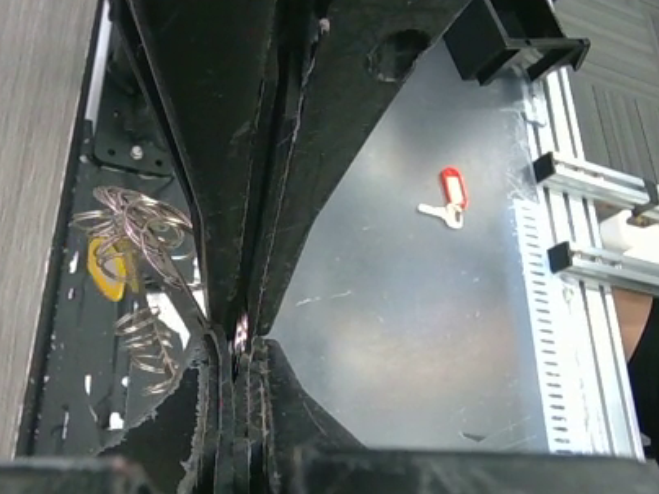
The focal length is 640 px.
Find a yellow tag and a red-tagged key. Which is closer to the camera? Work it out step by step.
Yellow tag: at (110, 277), depth ≈ 49.6 cm
Red-tagged key: at (454, 188), depth ≈ 66.9 cm
Comparison: 49.6 < 66.9
Closer: yellow tag
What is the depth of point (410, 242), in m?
0.627
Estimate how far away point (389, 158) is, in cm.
65.5
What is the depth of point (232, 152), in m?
0.101
